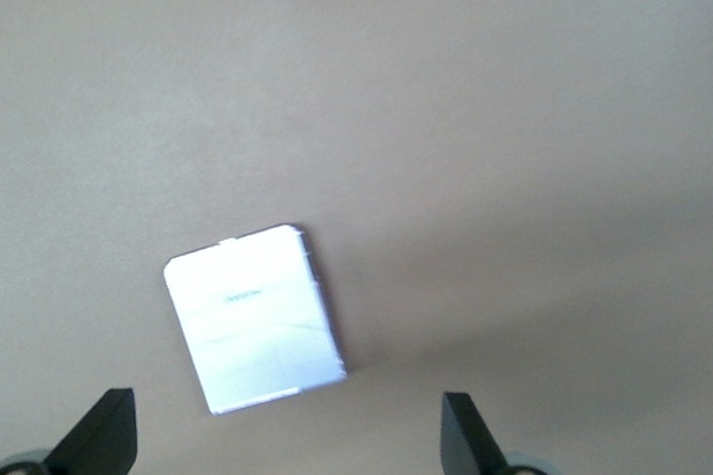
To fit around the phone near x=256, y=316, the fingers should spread 8.0 centimetres.
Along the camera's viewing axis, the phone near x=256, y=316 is 28.2 centimetres out.
